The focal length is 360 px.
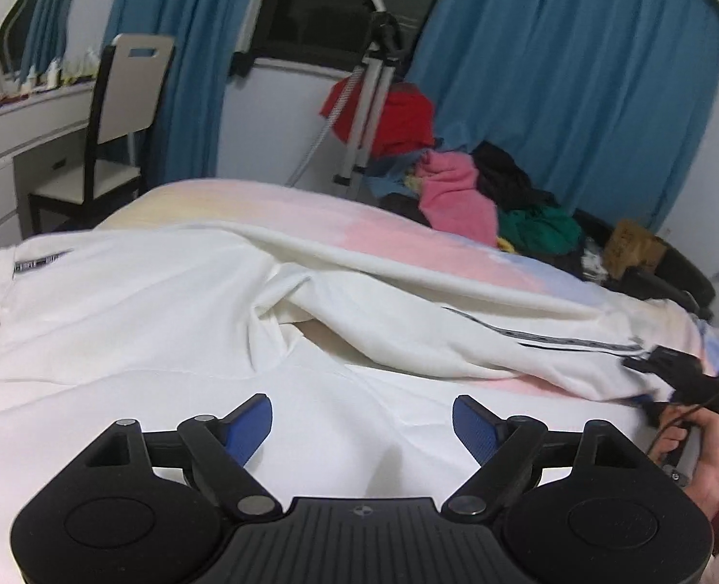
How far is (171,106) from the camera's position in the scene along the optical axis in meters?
1.328

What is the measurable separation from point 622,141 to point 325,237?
1794 millimetres

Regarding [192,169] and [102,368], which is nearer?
[102,368]

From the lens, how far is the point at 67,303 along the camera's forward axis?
0.228m

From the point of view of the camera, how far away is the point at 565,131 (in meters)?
1.413

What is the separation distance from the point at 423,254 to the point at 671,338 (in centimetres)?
66.1

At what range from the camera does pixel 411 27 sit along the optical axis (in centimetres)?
130.1

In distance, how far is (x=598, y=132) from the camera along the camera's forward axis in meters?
1.364

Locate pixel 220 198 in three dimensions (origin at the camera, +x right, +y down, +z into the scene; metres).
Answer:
(-0.201, -0.137, 0.482)

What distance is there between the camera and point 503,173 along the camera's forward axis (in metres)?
1.382

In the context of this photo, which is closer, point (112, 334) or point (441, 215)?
point (112, 334)

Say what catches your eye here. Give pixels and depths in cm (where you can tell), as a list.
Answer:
- chair [129, 94]: 85.3 cm
- pastel bed cover [312, 215]: 50.3 cm
- tripod [365, 108]: 101.2 cm
- white desk [18, 137]

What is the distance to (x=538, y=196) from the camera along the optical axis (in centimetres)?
129.1

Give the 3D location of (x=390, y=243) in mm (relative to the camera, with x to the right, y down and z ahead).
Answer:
(44, -70, 512)

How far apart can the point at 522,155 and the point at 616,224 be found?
2.246ft

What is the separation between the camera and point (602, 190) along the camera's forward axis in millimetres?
1522

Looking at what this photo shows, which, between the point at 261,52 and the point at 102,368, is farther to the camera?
the point at 261,52

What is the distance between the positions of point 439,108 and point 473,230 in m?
0.628
